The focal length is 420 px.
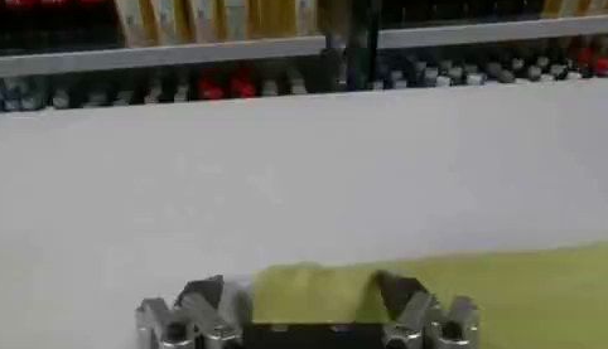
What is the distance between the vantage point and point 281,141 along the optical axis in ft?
1.20

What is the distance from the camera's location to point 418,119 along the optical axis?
409 millimetres

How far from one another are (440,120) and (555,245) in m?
0.18

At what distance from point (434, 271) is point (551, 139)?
8.47 inches

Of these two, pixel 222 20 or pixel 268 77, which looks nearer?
pixel 222 20

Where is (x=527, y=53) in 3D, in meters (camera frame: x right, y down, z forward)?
(0.636, -0.345, 1.235)

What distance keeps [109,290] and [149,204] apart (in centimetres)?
7.9

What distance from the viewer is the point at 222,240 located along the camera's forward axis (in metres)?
0.26

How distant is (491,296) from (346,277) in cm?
7.6

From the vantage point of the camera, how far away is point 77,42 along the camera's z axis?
0.84m

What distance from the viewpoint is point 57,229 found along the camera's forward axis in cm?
26.0

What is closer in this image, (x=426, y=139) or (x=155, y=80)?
(x=426, y=139)

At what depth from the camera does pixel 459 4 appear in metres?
0.98

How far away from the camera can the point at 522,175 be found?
1.065ft

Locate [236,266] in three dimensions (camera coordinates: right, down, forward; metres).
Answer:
(-0.039, 0.053, 0.236)

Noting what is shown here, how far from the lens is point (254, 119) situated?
0.40 meters

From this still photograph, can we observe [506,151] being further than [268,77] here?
No
